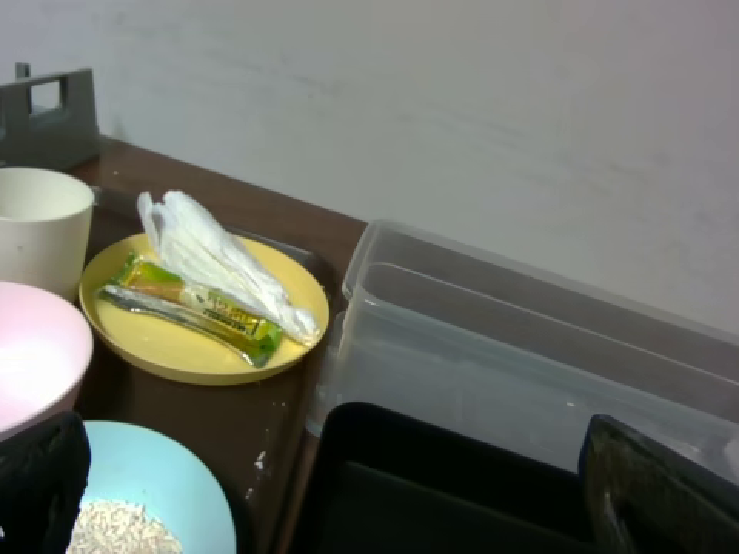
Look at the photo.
<question>Of the plate at [170, 343] and point [85, 471], is the latter farther from the camera?</question>
<answer>nope</answer>
<question>Which one is deeper in the image, point [45, 243] or point [413, 285]?</question>
<answer>point [413, 285]</answer>
<question>depth of point [653, 63]
I need it in metres.</question>
<answer>about 0.503 m</answer>
<question>nearer the camera? point [536, 231] or point [473, 28]</question>
<answer>point [473, 28]</answer>
<question>What's the depth of point [484, 300] in this frame? I need it in metres.</question>
<answer>about 0.411 m</answer>
<question>Now find how far the plate at [170, 343] is from point [484, 300]. I need it in metres.</question>
<answer>about 0.243 m</answer>
